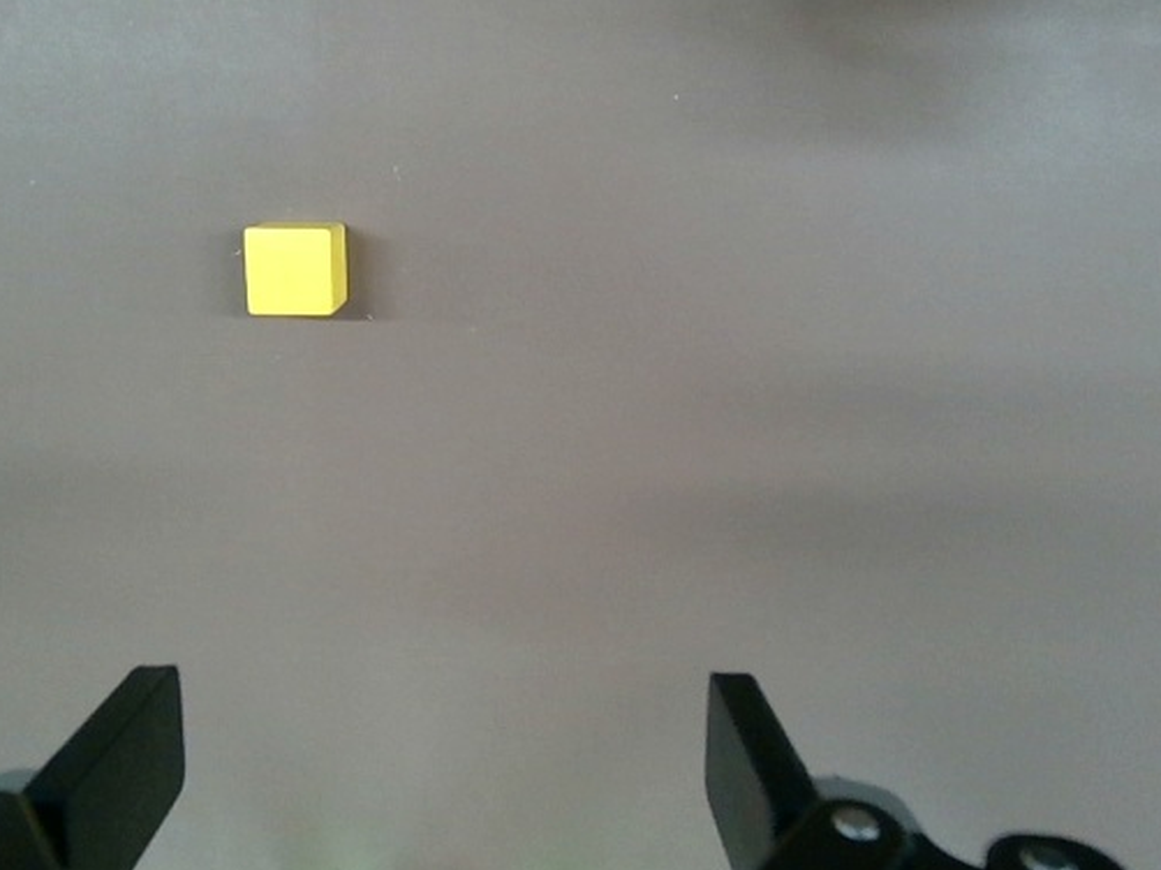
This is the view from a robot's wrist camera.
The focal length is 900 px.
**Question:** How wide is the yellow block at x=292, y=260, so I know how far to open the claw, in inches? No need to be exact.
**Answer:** Around 2 in.

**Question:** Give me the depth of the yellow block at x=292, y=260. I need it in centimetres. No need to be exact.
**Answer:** Around 50 cm.

